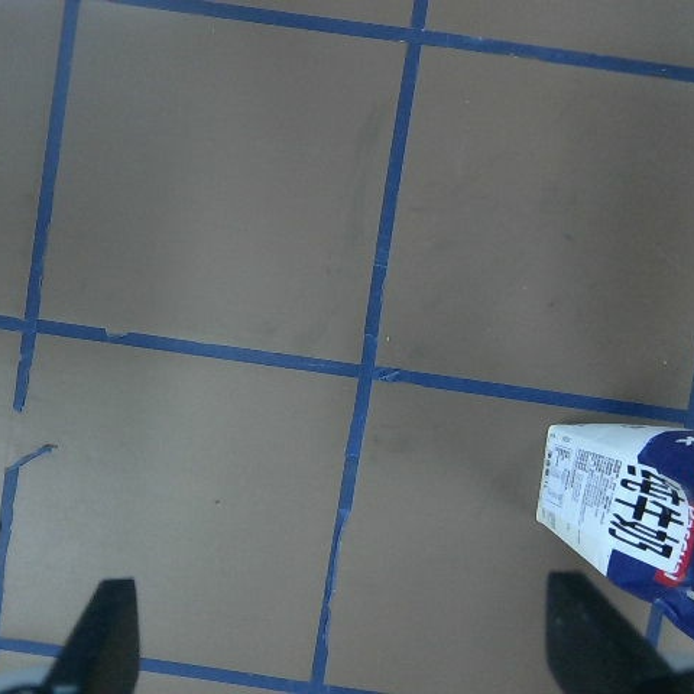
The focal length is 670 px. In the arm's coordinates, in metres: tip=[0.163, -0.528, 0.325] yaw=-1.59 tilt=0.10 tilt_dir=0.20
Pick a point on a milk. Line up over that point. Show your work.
Milk: at (654, 513)
Where the gripper would land: (316, 429)
Offset right in the picture ≈ 0.181 m
Offset up in the picture ≈ -0.033 m
Picture right, in the arm's axes = (cos(yaw), sin(yaw)) = (cos(-1.59), sin(-1.59)) = (-0.019, -1.000)
Picture up, in the arm's axes = (-sin(yaw), cos(yaw)) = (1.000, -0.019)
Move = offset right × picture right + offset up × picture up = 0.181 × (-0.019, -1.000) + (-0.033) × (1.000, -0.019) = (-0.036, -0.180) m
Goal = tip + move = (0.163, -0.528) + (-0.036, -0.180) = (0.127, -0.708) m
Length of the move = √((-0.036)² + (-0.180)²) = 0.184 m
Lined up before moving (within 0.02 m)? 0.184 ≥ 0.02, so no
